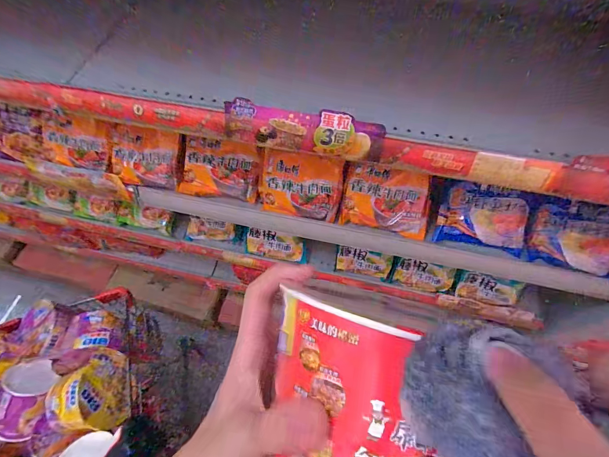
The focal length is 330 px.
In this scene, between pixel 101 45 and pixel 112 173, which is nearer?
pixel 101 45

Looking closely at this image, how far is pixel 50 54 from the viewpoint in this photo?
0.467 m

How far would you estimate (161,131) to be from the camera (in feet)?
1.985

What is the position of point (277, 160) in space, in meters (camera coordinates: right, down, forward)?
(-0.046, -0.115, 0.567)

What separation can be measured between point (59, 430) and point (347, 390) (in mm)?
793

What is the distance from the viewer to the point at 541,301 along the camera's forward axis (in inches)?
28.44

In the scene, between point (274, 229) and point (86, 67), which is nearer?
point (86, 67)

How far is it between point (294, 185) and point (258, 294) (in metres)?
0.376

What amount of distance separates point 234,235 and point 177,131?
316 mm

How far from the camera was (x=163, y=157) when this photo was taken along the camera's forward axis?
2.056 feet

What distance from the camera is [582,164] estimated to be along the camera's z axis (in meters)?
0.363

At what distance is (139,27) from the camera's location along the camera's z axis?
1.720 ft

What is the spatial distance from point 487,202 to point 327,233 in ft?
1.122

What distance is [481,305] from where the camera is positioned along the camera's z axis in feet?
2.535

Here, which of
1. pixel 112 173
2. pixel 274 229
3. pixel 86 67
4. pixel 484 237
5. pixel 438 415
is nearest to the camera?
pixel 438 415

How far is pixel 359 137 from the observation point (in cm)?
39.6

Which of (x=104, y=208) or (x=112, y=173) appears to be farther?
(x=104, y=208)

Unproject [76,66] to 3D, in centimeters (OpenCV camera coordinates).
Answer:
(-34.0, -24.0, 49.6)

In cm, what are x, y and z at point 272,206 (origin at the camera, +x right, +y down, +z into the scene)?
(-6.1, -4.2, 62.5)

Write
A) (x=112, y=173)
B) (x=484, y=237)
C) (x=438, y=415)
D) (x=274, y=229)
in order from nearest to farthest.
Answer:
(x=438, y=415) → (x=484, y=237) → (x=112, y=173) → (x=274, y=229)

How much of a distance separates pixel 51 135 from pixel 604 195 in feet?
2.877

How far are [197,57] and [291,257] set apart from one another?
1.543 feet

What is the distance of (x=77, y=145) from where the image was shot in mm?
643
